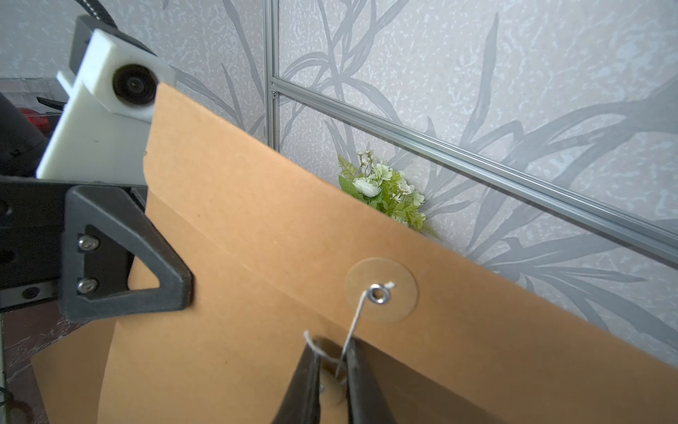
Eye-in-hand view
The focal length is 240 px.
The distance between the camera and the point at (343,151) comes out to 0.686 metres.
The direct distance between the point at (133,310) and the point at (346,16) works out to 0.643 metres.
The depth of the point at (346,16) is 0.543 metres.
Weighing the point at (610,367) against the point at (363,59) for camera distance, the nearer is the point at (610,367).
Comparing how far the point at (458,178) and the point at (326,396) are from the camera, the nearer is the point at (326,396).
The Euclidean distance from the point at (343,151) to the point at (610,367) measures 0.655 metres.
